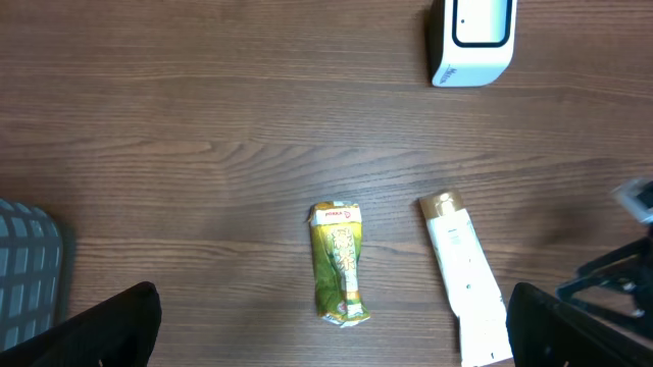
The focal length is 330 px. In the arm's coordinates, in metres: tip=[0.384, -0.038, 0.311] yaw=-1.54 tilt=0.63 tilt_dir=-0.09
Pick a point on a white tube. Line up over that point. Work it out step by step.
White tube: pixel (470, 283)
Where the gripper would land: (303, 254)
Gap right in the image ≈ 0.190 m
Gap up in the image ≈ -0.030 m
Image right, in the arm's axes = (cos(yaw), sin(yaw)) = (cos(-1.54), sin(-1.54)) = (0.031, -1.000)
Image up, in the arm's axes = (-sin(yaw), cos(yaw)) = (1.000, 0.031)
Move = gap right × image right + gap up × image up = 0.190 × (0.031, -1.000) + (-0.030) × (1.000, 0.031) = (-0.024, -0.191) m
New position = tip + move = (0.384, -0.038) + (-0.024, -0.191) = (0.360, -0.229) m
Distance to move = √((-0.024)² + (-0.191)²) = 0.193 m
Lined up to begin with (within 0.02 m)? 0.193 ≥ 0.02, so no
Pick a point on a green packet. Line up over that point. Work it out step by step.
Green packet: pixel (337, 222)
Where the gripper would land: (303, 254)
Gap right in the image ≈ 0.035 m
Gap up in the image ≈ 0.038 m
Image right, in the arm's axes = (cos(yaw), sin(yaw)) = (cos(-1.54), sin(-1.54)) = (0.031, -1.000)
Image up, in the arm's axes = (-sin(yaw), cos(yaw)) = (1.000, 0.031)
Move = gap right × image right + gap up × image up = 0.035 × (0.031, -1.000) + 0.038 × (1.000, 0.031) = (0.039, -0.034) m
New position = tip + move = (0.384, -0.038) + (0.039, -0.034) = (0.423, -0.072) m
Distance to move = √(0.039² + (-0.034)²) = 0.052 m
Lined up to begin with (within 0.02 m)? 0.052 ≥ 0.02, so no
